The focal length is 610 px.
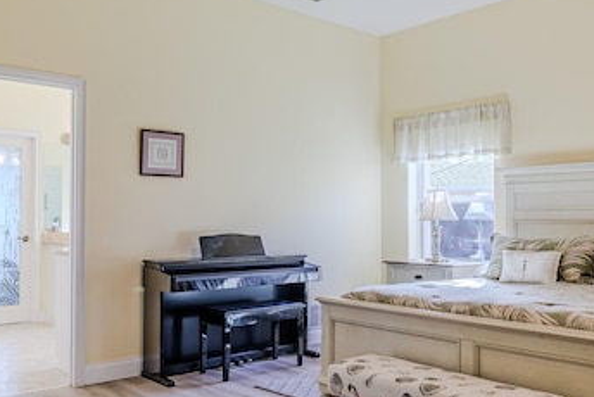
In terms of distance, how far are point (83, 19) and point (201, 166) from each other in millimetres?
1271

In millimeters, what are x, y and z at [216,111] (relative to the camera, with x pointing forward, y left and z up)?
(4840, 625, 669)

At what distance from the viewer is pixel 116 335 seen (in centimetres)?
420

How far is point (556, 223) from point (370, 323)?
205cm

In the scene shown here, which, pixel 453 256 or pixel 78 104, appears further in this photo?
pixel 453 256

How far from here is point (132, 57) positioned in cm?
440

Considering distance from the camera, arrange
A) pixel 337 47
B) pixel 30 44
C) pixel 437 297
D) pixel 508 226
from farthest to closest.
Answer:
pixel 337 47, pixel 508 226, pixel 30 44, pixel 437 297

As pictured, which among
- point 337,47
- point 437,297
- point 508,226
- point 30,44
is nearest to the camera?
point 437,297

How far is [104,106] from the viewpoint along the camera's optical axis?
13.9 ft

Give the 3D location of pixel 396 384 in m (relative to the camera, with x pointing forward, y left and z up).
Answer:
(2.58, -0.44, -0.81)

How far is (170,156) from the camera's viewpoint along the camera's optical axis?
4521 mm

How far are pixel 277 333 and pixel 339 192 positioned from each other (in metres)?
1.55

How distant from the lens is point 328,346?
349 cm

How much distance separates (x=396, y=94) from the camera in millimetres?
5961

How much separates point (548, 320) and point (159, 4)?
3.47 m

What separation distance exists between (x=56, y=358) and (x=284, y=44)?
3240mm

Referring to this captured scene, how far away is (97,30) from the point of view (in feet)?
13.9

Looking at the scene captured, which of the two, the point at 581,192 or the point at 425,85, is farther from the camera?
the point at 425,85

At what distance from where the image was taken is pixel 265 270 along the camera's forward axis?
447 centimetres

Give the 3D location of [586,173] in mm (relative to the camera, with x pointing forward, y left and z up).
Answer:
(4412, -2105, 175)

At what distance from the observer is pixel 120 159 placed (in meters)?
4.28

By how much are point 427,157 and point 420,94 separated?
619mm

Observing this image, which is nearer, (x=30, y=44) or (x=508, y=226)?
(x=30, y=44)
